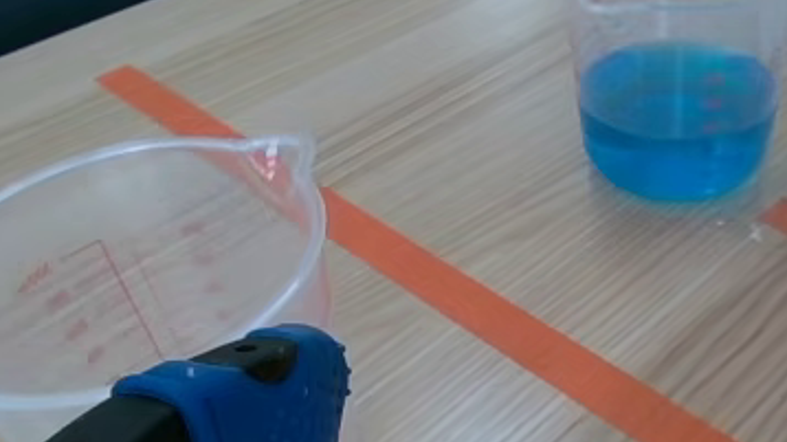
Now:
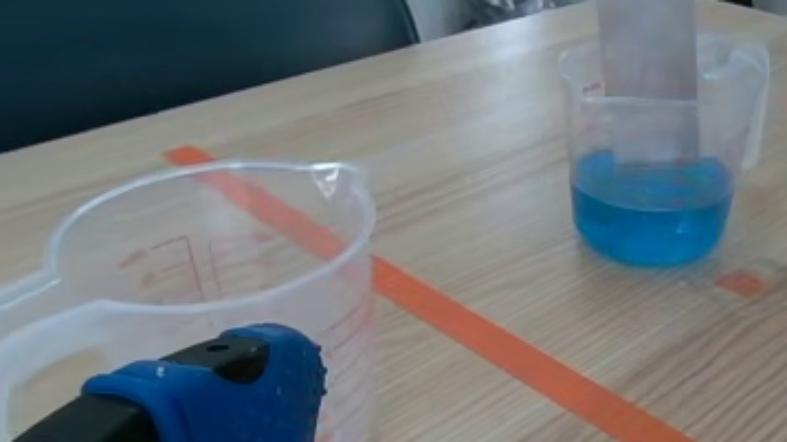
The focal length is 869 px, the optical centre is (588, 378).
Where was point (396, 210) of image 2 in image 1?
[375, 138]
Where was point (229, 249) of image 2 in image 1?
[156, 252]
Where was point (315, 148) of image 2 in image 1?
[273, 62]
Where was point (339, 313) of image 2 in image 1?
hidden
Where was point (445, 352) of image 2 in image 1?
[440, 336]
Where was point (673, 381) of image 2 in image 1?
[715, 362]
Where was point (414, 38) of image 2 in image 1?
out of view
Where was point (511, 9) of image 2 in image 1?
out of view
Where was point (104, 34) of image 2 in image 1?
out of view
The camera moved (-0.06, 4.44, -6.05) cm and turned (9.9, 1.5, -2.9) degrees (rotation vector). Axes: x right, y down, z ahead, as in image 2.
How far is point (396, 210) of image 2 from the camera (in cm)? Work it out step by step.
Same point in image 1: (375, 138)
Lens distortion: small
Without the rotation = (375, 138) rotated by (-9.9, -1.5, 2.9) degrees = (366, 282)
Parallax in y = 282 − 210 = 72 px
Pixels from centre = 282 − 378 = -96 px
Depth = (focal length × move down − pixels from centre × move ahead) / parallax = (869 × 4.44 − (-96) × (-6.05)) / 72 = (3858.36 − 580.8) / 72 = 3277.56 / 72 = 45.5 cm
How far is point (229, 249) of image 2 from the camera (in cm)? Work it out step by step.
Same point in image 1: (156, 252)
Lens distortion: small
Without the rotation = (156, 252) rotated by (-9.9, -1.5, 2.9) degrees = (136, 380)
Parallax in y = 380 − 249 = 131 px
Pixels from centre = 380 − 378 = 2 px
Depth = (focal length × move down − pixels from centre × move ahead) / parallax = (869 × 4.44 − 2 × (-6.05)) / 131 = (3858.36 − (-12.1)) / 131 = 3870.46 / 131 = 29.5 cm
